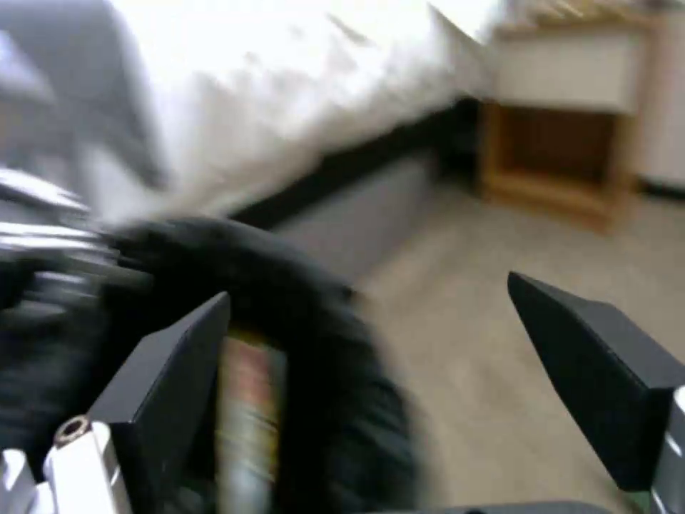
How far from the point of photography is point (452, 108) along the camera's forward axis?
1.302 meters

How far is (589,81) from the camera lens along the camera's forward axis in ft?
3.050

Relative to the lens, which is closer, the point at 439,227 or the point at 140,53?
the point at 140,53

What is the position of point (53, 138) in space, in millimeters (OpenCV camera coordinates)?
(-370, -110, 445)

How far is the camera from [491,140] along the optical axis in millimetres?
1249

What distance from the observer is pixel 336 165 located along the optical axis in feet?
3.084

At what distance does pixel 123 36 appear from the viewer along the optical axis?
48.6cm

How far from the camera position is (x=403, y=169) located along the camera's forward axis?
3.860 ft

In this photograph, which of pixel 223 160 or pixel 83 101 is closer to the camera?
pixel 83 101

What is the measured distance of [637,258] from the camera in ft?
2.740

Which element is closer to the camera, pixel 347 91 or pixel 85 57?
pixel 85 57

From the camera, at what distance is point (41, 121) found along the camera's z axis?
436mm

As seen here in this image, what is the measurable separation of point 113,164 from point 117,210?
5.1 cm

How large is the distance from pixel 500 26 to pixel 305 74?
2.182 feet

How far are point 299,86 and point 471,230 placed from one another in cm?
59.5

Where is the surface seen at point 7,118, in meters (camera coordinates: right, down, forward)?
(-0.402, -0.121, 0.418)

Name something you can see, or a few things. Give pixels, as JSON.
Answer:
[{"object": "gold-brown wrapper", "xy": [246, 414]}]

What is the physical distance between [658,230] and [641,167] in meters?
0.332
